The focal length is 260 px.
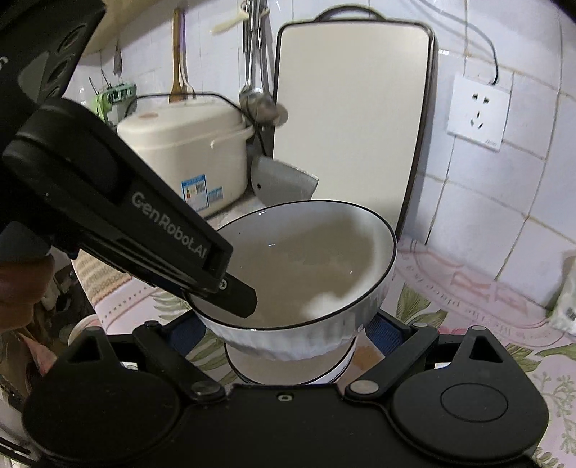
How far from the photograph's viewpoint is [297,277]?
0.17 m

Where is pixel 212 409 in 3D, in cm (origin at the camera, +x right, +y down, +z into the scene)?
(-1.6, 3.5, 5.0)

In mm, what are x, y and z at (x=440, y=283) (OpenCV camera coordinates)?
(238, 50, 359)

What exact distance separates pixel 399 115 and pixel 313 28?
8.30 inches

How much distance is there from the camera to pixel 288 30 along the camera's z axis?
35.7 centimetres

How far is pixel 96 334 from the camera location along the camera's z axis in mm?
72

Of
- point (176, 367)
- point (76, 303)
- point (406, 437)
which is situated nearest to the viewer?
point (406, 437)

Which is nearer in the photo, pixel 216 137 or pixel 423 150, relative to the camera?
pixel 423 150

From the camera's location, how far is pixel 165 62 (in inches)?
24.44

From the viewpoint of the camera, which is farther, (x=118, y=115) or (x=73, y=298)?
(x=73, y=298)

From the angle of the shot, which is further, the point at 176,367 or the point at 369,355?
the point at 369,355

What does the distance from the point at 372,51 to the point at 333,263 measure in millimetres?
344

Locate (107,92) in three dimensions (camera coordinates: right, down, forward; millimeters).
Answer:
(-690, -617, 742)

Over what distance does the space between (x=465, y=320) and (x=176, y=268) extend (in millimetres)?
371

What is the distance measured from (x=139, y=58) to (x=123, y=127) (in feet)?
2.13

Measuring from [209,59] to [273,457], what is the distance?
0.72 metres

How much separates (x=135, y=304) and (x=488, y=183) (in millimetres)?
551

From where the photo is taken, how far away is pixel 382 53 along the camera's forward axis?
291 mm

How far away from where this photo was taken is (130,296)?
1.150ft

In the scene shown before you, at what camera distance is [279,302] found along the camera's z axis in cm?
16.1

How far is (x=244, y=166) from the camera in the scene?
52.3 cm

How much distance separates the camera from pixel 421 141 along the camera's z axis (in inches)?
12.58

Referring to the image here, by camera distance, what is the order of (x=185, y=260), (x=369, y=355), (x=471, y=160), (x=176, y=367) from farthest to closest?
(x=471, y=160) > (x=369, y=355) > (x=185, y=260) > (x=176, y=367)
